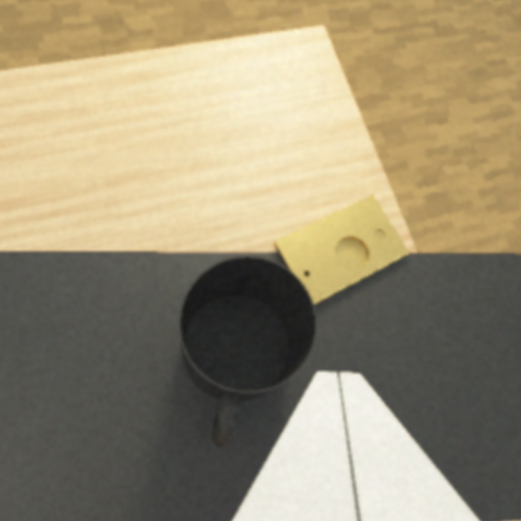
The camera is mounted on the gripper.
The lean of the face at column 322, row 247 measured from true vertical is 90 deg.
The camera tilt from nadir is 19 deg.
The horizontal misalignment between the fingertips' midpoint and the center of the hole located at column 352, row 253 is 15 centimeters.
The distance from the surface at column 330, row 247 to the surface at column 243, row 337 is 10 centimeters.
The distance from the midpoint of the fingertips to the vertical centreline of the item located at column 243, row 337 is 5 centimeters.
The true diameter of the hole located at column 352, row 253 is 3 centimeters.
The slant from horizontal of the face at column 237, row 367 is 0 deg.
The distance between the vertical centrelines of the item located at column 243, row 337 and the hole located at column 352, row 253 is 12 centimeters.
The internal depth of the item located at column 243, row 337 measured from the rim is 9 centimeters.
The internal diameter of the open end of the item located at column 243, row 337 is 8 centimeters.
